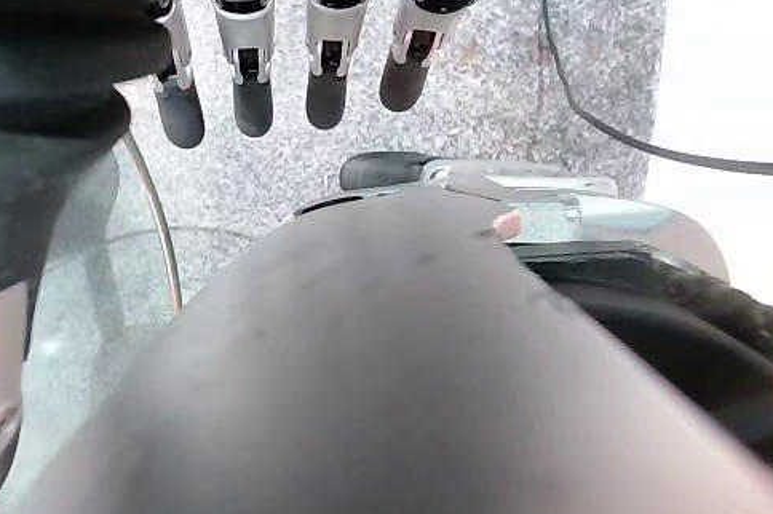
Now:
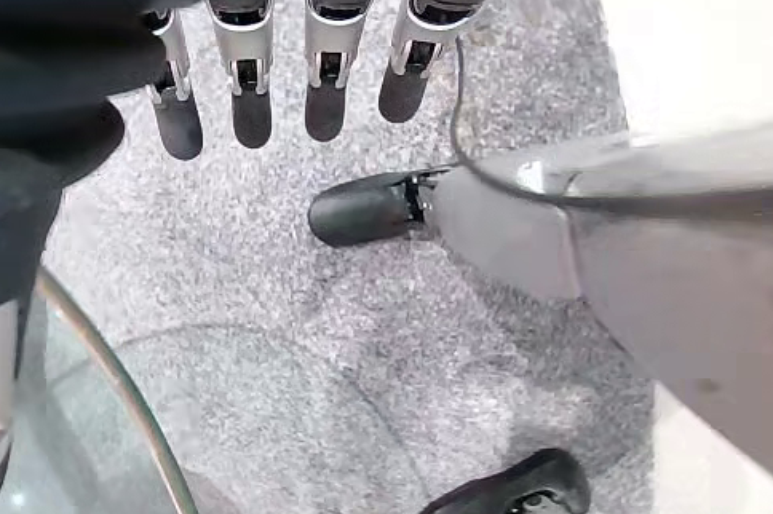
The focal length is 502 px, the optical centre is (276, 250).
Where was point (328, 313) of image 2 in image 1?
hidden
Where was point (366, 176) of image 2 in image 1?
[402, 150]
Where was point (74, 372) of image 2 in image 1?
[126, 237]
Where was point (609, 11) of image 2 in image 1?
[663, 65]
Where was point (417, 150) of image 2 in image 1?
[452, 141]
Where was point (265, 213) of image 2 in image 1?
[309, 157]
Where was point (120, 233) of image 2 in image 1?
hidden
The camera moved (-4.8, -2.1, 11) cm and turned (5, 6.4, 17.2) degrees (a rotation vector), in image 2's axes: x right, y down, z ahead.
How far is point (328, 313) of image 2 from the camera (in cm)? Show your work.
Same point in image 1: hidden, so can't triangulate
Depth by eye ≈ 56.8 cm
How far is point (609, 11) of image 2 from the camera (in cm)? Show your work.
Same point in image 1: (663, 65)
Lens distortion: small
Corrected for the turn = (663, 65) rotated by (-5, -6.4, -17.2) degrees = (513, 37)
Parallax in x = 513 − 609 = -96 px
Pixels from centre = 513 − 276 = 237 px
Depth = (focal length × move right − pixels from centre × move ahead) ÷ parallax = (502 × (-4.8) − 237 × 11) ÷ (-96) = (-2409.6 − 2607) ÷ (-96) = -5016.6 ÷ (-96) = 52.3 cm
